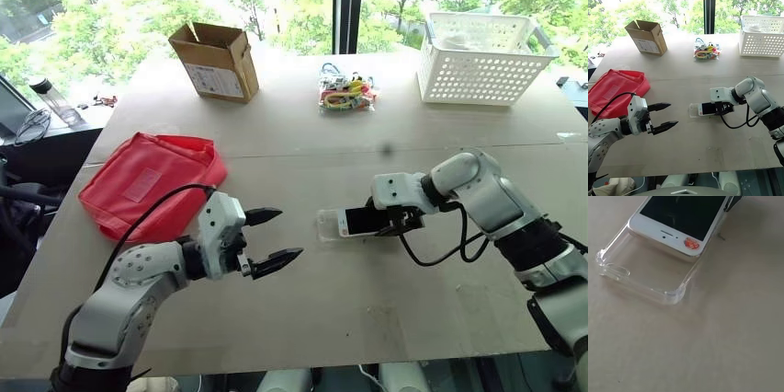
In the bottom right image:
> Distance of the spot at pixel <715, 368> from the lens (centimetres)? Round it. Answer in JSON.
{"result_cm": 16}
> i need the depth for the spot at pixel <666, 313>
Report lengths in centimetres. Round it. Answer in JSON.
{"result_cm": 18}
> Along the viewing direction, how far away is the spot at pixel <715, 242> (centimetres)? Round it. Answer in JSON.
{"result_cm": 22}
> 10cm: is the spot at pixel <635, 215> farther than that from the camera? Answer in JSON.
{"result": true}
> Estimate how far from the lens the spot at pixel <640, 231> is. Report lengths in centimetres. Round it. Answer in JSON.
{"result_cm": 21}
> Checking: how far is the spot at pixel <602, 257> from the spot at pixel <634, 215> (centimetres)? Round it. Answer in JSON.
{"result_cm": 4}
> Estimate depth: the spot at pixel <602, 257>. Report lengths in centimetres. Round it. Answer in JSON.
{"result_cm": 20}
